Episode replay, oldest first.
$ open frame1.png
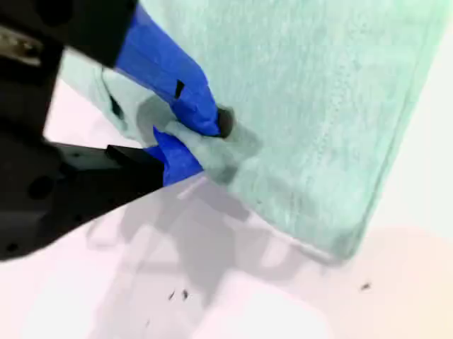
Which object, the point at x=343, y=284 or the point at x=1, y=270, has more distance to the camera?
the point at x=1, y=270

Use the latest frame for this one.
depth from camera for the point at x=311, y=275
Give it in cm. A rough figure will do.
roughly 11 cm

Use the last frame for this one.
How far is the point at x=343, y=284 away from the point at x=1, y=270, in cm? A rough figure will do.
roughly 19 cm

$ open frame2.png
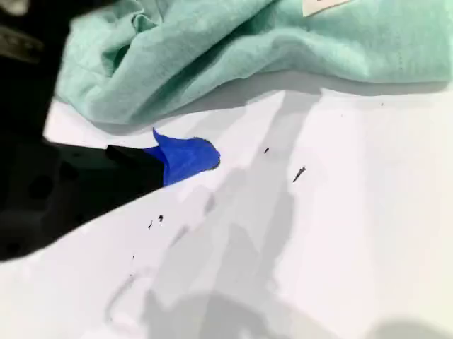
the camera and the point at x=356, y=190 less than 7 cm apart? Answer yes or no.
no

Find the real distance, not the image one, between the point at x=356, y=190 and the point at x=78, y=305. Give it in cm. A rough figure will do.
roughly 16 cm

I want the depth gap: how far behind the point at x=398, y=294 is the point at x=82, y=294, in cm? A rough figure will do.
roughly 5 cm

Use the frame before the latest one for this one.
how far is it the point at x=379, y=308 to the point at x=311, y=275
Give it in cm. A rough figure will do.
roughly 2 cm

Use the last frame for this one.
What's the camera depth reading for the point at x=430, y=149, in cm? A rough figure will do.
roughly 14 cm

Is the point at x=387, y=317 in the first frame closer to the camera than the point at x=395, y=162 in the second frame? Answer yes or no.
yes

